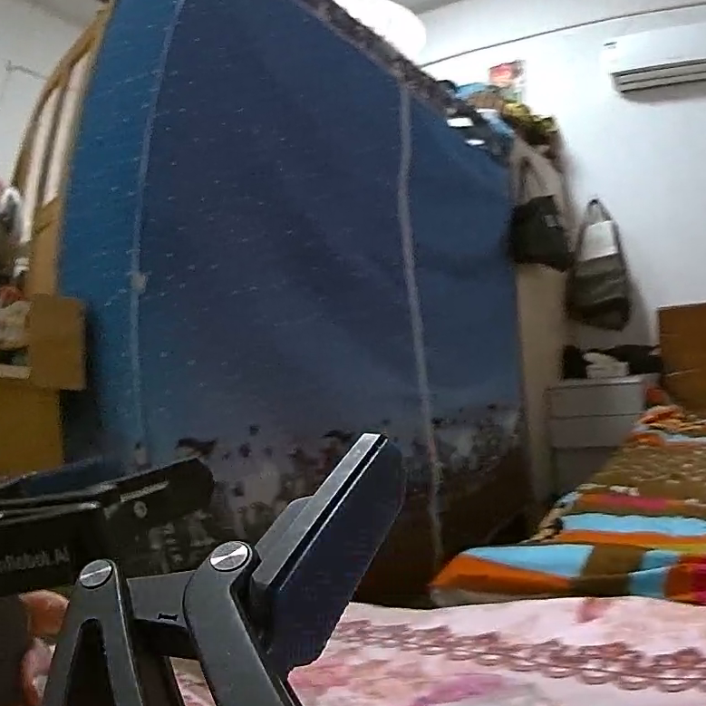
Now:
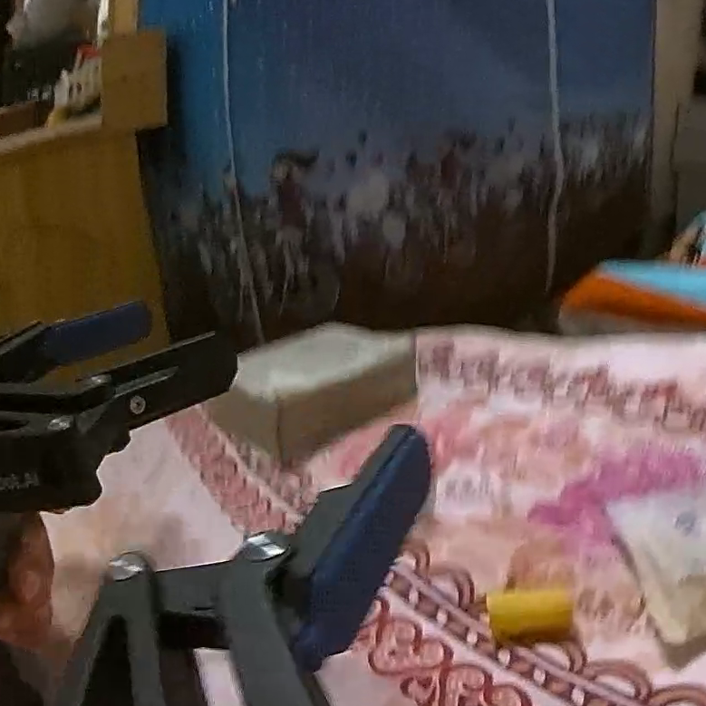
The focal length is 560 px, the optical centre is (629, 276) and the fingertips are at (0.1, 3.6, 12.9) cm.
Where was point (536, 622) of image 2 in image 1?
out of view
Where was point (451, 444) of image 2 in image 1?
[333, 676]
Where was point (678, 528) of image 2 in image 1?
out of view
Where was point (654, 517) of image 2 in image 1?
out of view
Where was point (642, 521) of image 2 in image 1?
out of view
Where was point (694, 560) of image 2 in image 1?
out of view
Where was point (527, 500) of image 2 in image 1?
out of view
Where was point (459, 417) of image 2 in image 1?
[339, 661]
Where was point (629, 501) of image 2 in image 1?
[448, 704]
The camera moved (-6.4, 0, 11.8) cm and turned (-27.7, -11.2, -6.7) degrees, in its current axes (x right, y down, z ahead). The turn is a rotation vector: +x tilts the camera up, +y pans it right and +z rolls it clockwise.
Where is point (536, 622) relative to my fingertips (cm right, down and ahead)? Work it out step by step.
In image 1: out of view, so can't triangulate
Depth by eye ≈ 15.8 cm
Right of the camera ≈ -3.1 cm
Down from the camera ≈ 11.5 cm
Offset = (right, down, depth) - fingertips = (-3.1, 11.5, 15.8) - (0.1, 3.6, 12.9) = (-3.2, 7.9, 2.9) cm
Between the fingers? no
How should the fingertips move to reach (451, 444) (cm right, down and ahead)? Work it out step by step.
In image 1: (333, 676)
Lens distortion: too large to triangulate
Depth by eye ≈ 27.4 cm
Right of the camera ≈ -9.3 cm
Down from the camera ≈ 8.8 cm
Offset = (right, down, depth) - fingertips = (-9.3, 8.8, 27.4) - (0.1, 3.6, 12.9) = (-9.4, 5.2, 14.5) cm
Between the fingers? no
